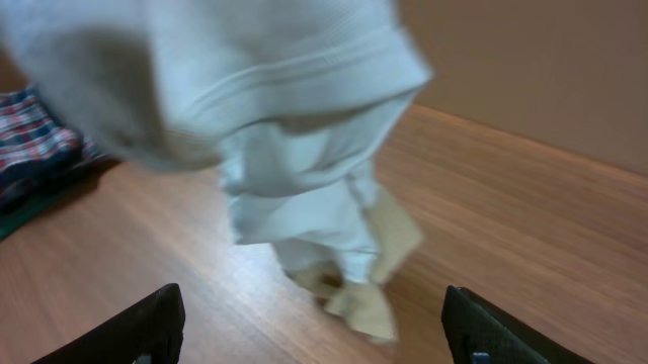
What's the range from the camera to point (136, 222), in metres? ~0.464 m
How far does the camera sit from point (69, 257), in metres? ~0.449 m
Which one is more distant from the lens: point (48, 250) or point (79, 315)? Point (48, 250)
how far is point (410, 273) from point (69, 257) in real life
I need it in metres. ~0.455 m
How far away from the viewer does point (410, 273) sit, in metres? ~0.358 m
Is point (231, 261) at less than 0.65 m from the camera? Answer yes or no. Yes
